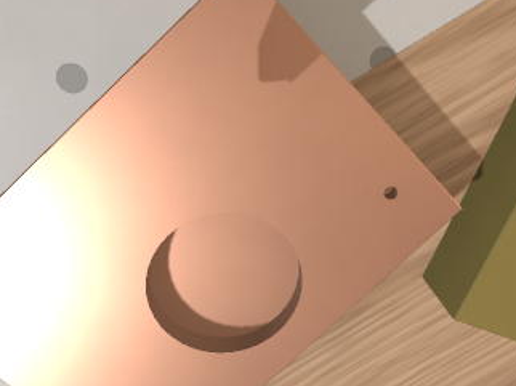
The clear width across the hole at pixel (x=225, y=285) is 49 mm.
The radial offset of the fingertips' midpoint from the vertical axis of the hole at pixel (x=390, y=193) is 40 mm.
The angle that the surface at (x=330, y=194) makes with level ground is 0 deg.
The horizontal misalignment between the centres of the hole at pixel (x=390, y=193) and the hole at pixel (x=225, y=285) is 59 mm.
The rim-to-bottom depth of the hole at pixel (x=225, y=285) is 9 mm.
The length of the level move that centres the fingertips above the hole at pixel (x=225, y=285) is 25 mm.
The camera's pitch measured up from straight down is 19 deg.
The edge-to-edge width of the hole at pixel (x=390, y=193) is 4 mm.
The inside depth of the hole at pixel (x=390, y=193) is 5 mm.
